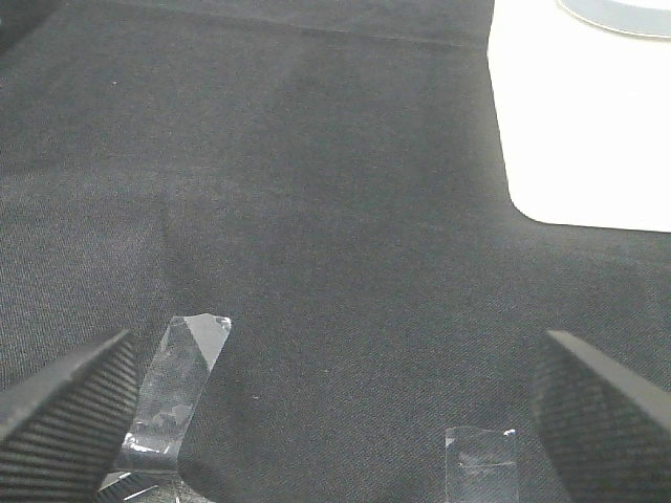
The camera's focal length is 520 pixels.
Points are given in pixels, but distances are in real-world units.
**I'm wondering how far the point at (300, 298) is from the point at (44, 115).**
34.8 cm

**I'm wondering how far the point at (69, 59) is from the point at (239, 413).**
47.5 cm

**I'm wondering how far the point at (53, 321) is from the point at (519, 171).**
40.5 cm

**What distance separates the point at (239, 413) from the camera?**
35.3 cm

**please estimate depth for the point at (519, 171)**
47.9 cm

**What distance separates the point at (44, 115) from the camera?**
54.4 cm

